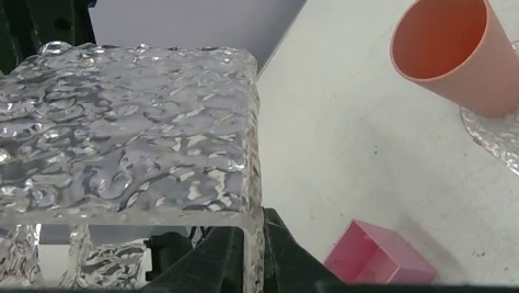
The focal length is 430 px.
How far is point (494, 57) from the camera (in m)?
0.345
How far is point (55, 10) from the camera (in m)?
0.208
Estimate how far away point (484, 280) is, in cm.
40.4
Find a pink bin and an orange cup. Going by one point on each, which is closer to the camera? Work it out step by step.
Pink bin: pixel (369, 255), depth ≈ 49.1 cm
Orange cup: pixel (450, 42), depth ≈ 41.8 cm
Depths: 41.8 < 49.1
Closer: orange cup
